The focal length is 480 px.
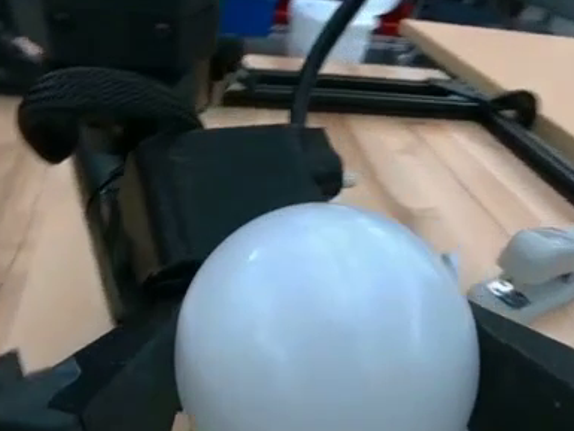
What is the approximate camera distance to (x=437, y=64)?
0.808m

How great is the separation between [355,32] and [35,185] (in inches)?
75.57

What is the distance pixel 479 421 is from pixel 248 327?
0.152 feet

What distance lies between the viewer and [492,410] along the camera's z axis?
83mm

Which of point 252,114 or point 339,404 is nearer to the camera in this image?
point 339,404

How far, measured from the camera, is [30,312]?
249 millimetres

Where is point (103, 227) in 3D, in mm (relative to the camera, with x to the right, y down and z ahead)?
(-62, 4, 160)

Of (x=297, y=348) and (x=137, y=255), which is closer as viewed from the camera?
(x=297, y=348)

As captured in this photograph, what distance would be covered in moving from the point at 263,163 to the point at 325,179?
0.022 meters

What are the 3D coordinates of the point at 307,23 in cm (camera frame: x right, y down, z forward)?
(8.6, -81.7, 206.6)

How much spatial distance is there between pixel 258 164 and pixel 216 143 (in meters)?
0.014

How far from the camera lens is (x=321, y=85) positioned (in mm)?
562

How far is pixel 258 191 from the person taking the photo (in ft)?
0.445

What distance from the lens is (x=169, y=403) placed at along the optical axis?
0.087 metres

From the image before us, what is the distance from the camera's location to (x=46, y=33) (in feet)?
0.438

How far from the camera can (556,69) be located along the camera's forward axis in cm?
77.5

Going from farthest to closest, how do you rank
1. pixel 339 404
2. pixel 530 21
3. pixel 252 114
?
pixel 530 21
pixel 252 114
pixel 339 404

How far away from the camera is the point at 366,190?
40.9cm

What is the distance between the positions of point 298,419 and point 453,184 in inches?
15.69

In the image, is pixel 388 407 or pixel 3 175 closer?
pixel 388 407

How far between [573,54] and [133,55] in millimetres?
938

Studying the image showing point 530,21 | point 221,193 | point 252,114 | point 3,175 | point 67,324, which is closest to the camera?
point 221,193

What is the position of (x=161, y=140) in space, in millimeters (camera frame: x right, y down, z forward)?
(-37, -22, 140)
